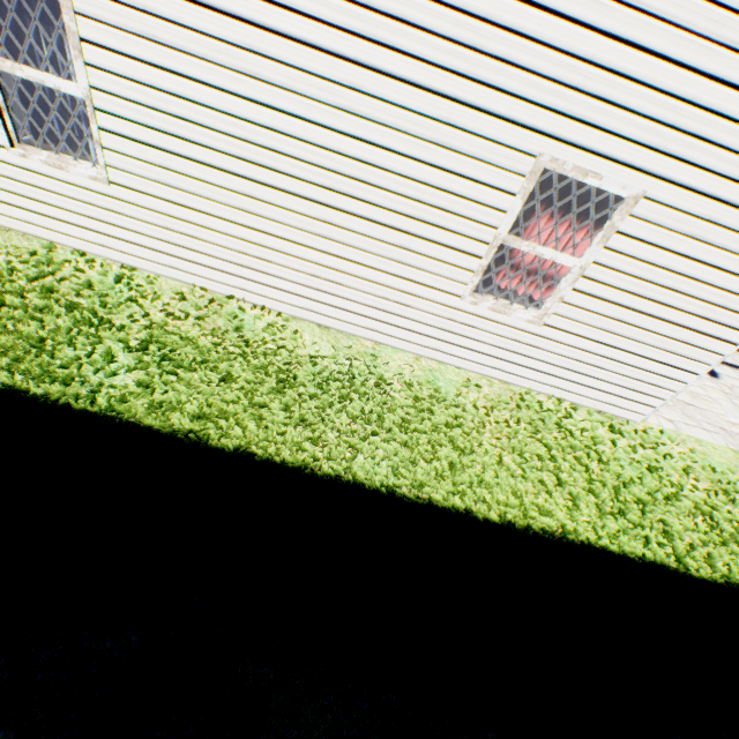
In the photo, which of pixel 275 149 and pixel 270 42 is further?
pixel 275 149

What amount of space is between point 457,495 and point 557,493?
1297 millimetres

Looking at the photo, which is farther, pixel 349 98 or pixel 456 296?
pixel 456 296

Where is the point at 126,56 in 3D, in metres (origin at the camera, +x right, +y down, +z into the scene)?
(-2.06, -2.66, 3.13)

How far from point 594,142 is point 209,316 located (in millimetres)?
4180

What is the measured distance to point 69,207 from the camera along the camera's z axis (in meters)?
4.16

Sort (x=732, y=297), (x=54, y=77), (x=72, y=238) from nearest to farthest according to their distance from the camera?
(x=54, y=77) → (x=732, y=297) → (x=72, y=238)

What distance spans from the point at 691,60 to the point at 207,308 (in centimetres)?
489

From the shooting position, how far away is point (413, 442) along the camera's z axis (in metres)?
3.83

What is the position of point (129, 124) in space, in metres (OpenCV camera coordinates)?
(-2.26, -2.32, 3.49)

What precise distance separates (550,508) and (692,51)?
3879 mm

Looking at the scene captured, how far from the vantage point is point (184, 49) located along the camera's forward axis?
3.05m

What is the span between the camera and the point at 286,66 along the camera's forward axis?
3033 millimetres

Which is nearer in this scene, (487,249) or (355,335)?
(487,249)

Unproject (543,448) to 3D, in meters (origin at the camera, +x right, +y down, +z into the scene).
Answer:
(2.05, 0.93, 4.37)

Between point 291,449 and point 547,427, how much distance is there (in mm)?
3197

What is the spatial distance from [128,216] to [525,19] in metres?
4.17

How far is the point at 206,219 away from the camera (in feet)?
13.2

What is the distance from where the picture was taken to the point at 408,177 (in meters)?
3.47

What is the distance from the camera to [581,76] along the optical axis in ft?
9.29

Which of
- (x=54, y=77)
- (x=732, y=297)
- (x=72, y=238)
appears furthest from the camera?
(x=72, y=238)

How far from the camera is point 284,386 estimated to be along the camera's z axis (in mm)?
3855

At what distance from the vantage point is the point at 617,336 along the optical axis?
14.2 feet
